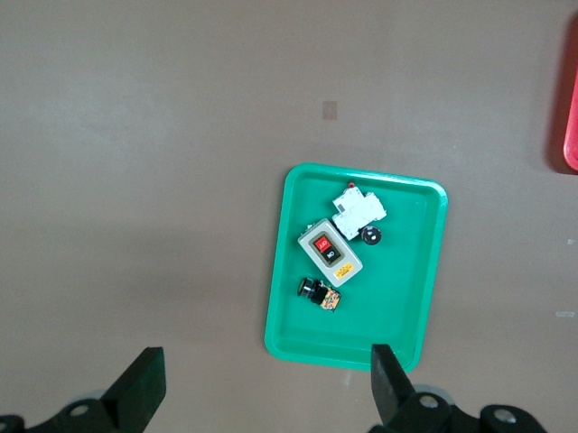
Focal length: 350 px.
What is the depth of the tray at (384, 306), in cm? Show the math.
True size ≈ 32.7 cm
Opposite edges: (342, 366), (369, 172)
Apparent size = √((369 - 342)² + (366 - 172)²) = 196 px
Depth = focal length · true size / apparent size = 350 · 32.7 / 196 = 58.4 cm
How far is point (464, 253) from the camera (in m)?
0.595
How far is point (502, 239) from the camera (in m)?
0.592
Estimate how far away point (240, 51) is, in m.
0.562
